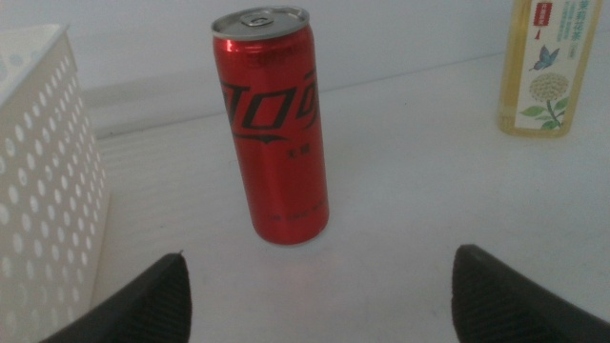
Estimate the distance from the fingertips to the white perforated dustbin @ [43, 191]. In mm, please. I estimate 183 millimetres.
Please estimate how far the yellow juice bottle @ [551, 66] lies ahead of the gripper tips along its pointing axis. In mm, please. The yellow juice bottle @ [551, 66] is 252 millimetres ahead.
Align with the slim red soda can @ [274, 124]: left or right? Left, I think.
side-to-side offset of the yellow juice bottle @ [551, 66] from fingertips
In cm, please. For the yellow juice bottle @ [551, 66]: 19 centimetres right.
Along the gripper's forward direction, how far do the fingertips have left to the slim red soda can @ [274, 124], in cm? I'd say 13 centimetres.
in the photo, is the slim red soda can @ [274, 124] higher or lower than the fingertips The slim red soda can @ [274, 124] is higher in the photo.
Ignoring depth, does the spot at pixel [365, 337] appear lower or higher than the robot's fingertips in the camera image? In the camera image, the spot at pixel [365, 337] appears lower than the robot's fingertips.
